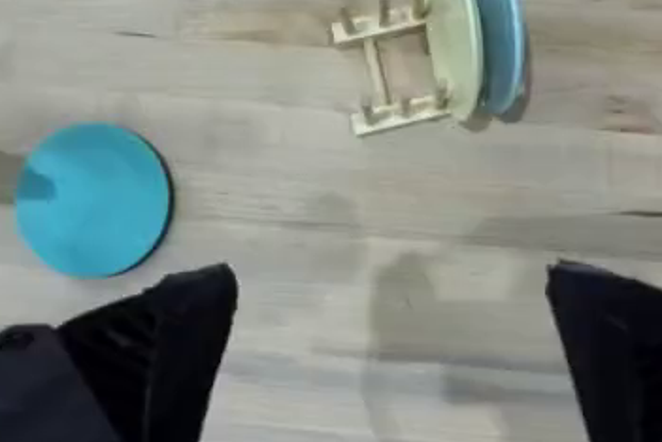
Am I right that the light blue plate at column 91, row 193 is wider than 210 mm?
No
Say the depth of the light blue plate at column 91, row 193. (in mm)
513 mm
